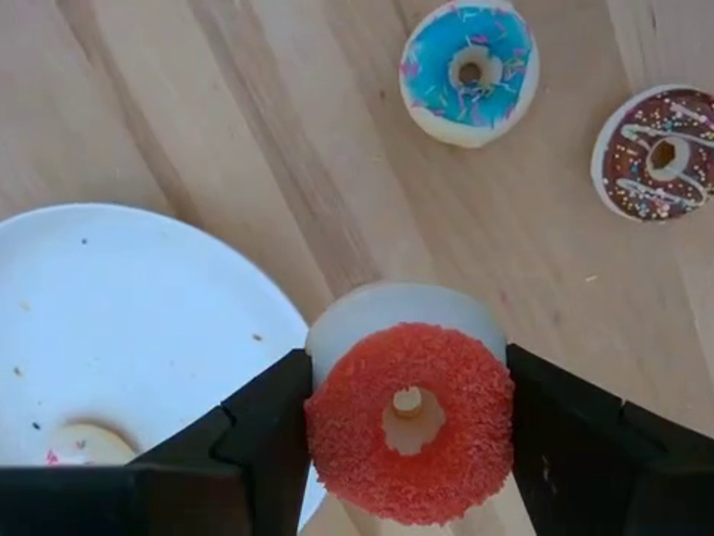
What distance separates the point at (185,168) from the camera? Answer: Approx. 20.3 cm.
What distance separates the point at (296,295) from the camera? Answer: Approx. 21.7 cm.
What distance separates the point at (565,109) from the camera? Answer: Approx. 18.5 cm.
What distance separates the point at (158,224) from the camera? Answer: Approx. 19.2 cm.
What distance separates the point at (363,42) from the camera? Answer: Approx. 18.3 cm.
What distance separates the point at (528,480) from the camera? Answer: Approx. 8.7 cm.
